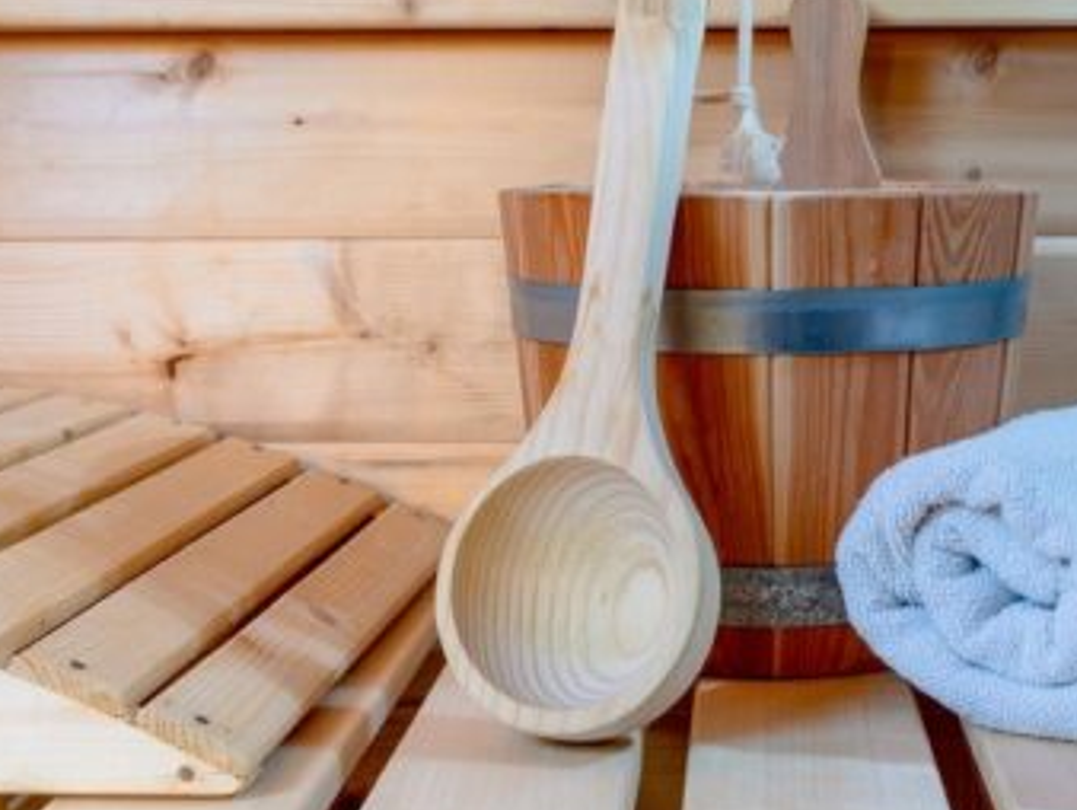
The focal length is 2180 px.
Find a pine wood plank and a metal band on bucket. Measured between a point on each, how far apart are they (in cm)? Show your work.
Pine wood plank: at (195, 597), depth ≈ 102.9 cm
Metal band on bucket: at (801, 317), depth ≈ 99.1 cm
Gap in the image plane ≈ 31.5 cm
Depth gap = 102.9 - 99.1 = 3.8 cm
Total distance = √(gap in the image plane² + depth gap²) = √(31.5² + 3.8²) = 31.7 cm
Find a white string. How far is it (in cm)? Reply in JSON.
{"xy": [750, 129], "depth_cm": 110.7}
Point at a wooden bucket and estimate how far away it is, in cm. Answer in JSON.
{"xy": [801, 371], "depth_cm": 99.8}
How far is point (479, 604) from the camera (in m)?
0.988
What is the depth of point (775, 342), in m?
0.993
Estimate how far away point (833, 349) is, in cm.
99.7
